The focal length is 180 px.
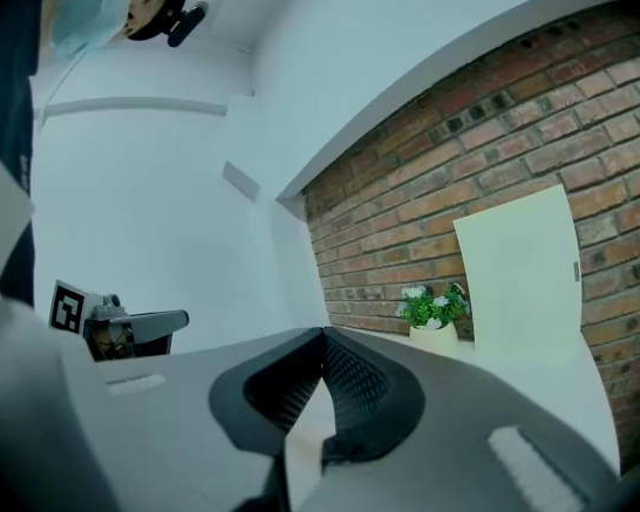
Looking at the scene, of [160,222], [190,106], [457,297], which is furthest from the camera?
[190,106]

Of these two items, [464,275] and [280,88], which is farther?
[280,88]

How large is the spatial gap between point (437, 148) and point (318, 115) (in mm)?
390

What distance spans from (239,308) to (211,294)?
0.446ft

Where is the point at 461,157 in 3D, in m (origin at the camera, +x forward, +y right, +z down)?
(0.325, 0.349, -0.237)

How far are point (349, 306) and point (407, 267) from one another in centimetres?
31.2

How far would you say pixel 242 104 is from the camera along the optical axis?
802 mm

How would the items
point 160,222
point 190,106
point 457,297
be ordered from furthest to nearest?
point 190,106
point 160,222
point 457,297

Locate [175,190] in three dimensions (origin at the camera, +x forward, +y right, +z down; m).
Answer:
(0.670, -0.688, -0.297)

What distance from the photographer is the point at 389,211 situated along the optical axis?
1.709ft

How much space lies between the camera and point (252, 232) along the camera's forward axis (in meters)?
0.850

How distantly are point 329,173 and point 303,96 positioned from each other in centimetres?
33.4

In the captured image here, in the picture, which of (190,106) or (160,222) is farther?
(190,106)

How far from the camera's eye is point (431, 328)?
0.373 metres

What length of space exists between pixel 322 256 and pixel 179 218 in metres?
0.683

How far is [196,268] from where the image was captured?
67.8 centimetres

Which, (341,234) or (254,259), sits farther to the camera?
(254,259)

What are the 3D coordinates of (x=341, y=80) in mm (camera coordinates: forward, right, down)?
(382, 62, -521)

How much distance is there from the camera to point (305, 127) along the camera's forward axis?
548 millimetres

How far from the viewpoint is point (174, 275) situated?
2.036 ft

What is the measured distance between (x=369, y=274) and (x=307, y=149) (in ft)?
1.637

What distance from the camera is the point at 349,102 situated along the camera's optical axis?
0.384 metres

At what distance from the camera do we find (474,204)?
32.9 cm
